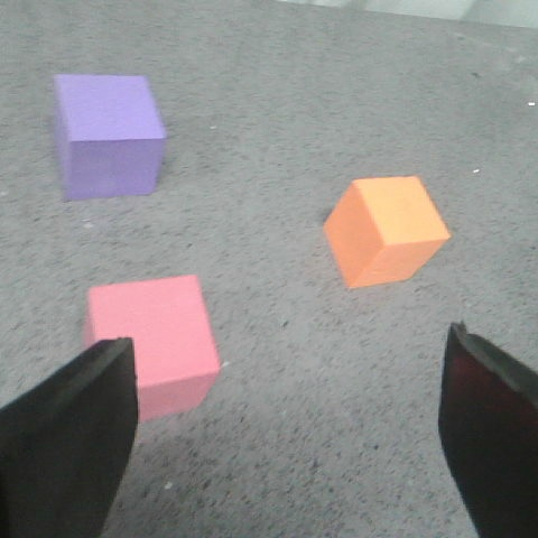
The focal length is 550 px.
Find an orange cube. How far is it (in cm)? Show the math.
Pixel: (385, 229)
Edge pixels: (331, 250), (435, 207)
Span in pixels = √((435 − 331)² + (250 − 207)²) = 113 px
True span ≈ 8.5 cm
Distance from the camera = focal length × true span ÷ span in pixels = 550 × 8.5 ÷ 113 = 41.4 cm
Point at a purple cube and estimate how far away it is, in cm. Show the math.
Pixel: (111, 135)
Edge pixels: (109, 75), (112, 195)
Span in pixels = √((112 − 109)² + (195 − 75)²) = 120 px
True span ≈ 8.3 cm
Distance from the camera = focal length × true span ÷ span in pixels = 550 × 8.3 ÷ 120 = 38.0 cm
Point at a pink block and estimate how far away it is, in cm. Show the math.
Pixel: (160, 313)
Edge pixels: (135, 283), (167, 413)
Span in pixels = √((167 − 135)² + (413 − 283)²) = 134 px
True span ≈ 7.6 cm
Distance from the camera = focal length × true span ÷ span in pixels = 550 × 7.6 ÷ 134 = 31.2 cm
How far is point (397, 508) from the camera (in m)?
0.34
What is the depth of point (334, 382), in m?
0.37
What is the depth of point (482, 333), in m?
0.44
